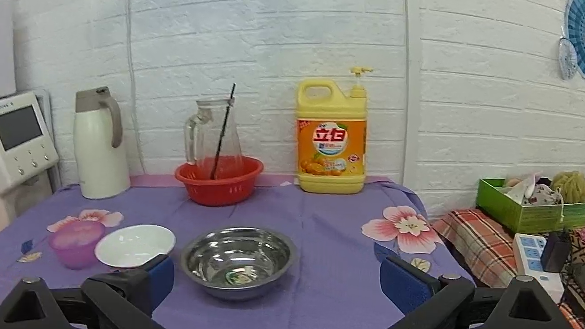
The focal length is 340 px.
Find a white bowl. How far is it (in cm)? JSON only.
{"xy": [130, 246], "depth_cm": 45.1}
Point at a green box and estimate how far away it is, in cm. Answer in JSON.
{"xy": [529, 219], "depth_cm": 58.8}
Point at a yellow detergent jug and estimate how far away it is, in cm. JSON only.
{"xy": [329, 122], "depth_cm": 65.2}
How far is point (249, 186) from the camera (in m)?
0.674
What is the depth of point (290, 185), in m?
0.749
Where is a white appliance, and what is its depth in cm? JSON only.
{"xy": [6, 148], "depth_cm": 61.8}
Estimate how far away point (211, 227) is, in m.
0.573
